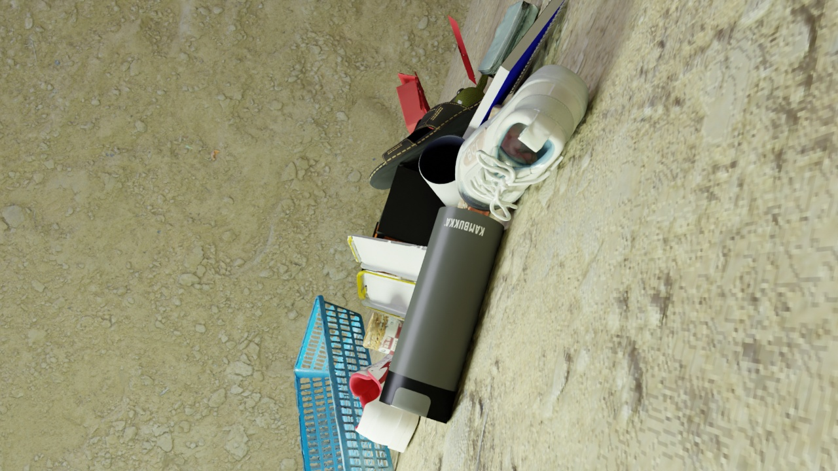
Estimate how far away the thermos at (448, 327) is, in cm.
70.6
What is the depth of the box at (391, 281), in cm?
90.6
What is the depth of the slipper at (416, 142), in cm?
105.1
